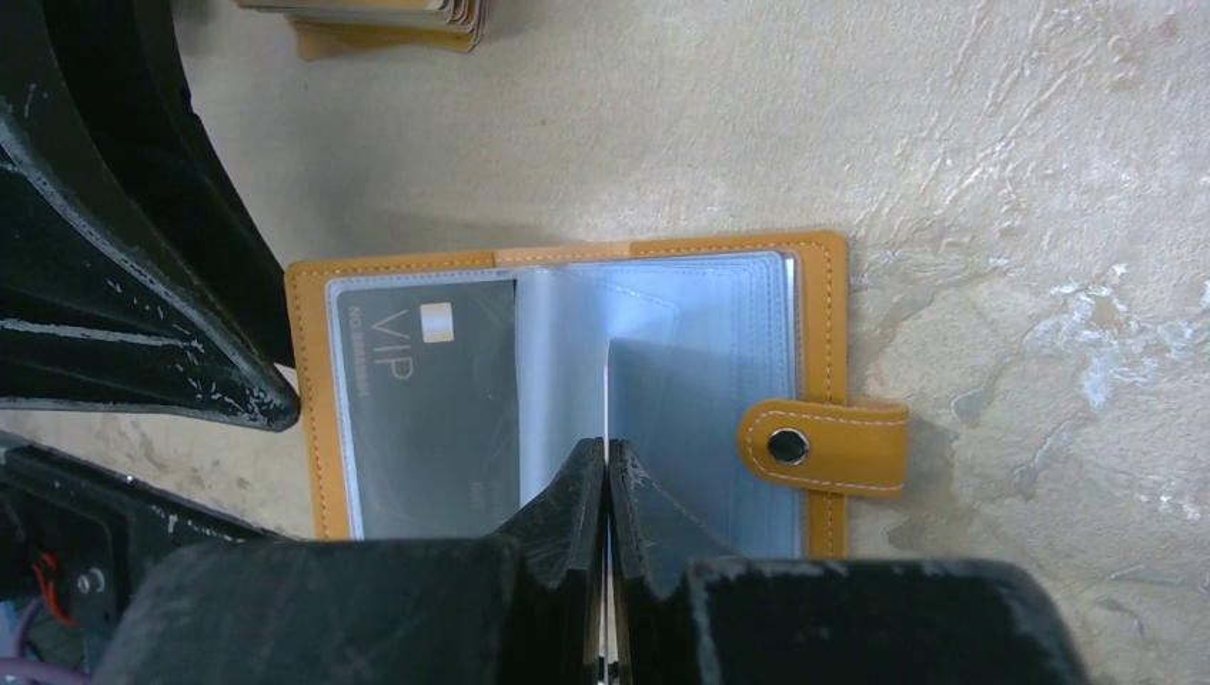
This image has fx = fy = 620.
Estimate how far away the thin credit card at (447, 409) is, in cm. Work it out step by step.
Real size ~ 5.3 cm
Opposite edges: (341, 415), (516, 406)
Size in pixels = sqrt((516 - 341)**2 + (415 - 406)**2) = 175 px
Depth = focal length * real size / size in pixels = 620 * 5.3 / 175 = 18.8 cm
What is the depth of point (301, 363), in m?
0.183
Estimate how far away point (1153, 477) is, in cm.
13.4
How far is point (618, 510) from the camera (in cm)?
9.8
